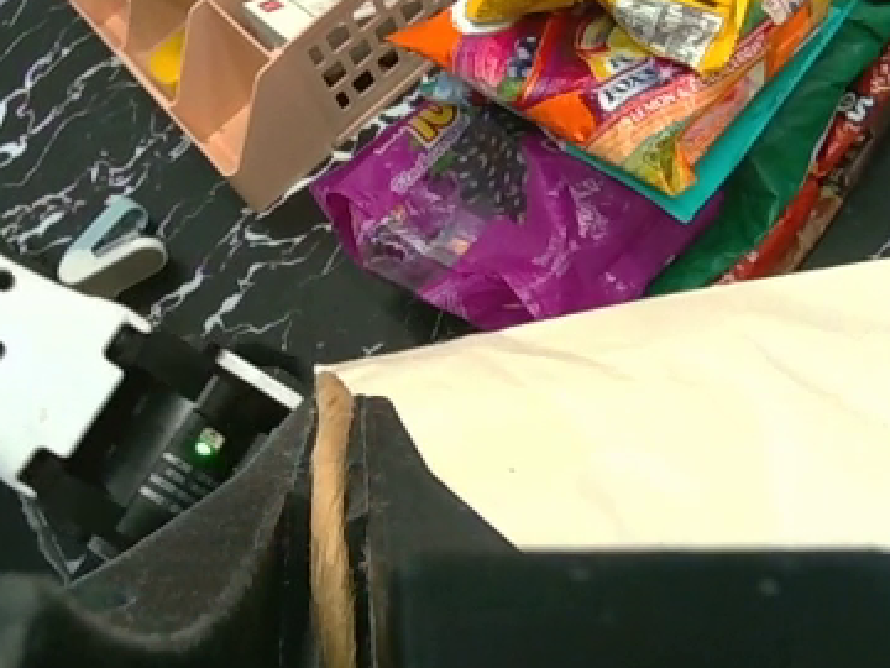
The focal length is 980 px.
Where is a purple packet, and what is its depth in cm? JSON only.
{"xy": [463, 206], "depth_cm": 47.3}
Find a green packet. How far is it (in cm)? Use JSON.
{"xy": [775, 169], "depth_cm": 44.4}
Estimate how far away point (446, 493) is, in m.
0.11
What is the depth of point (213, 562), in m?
0.09
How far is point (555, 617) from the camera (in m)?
0.03
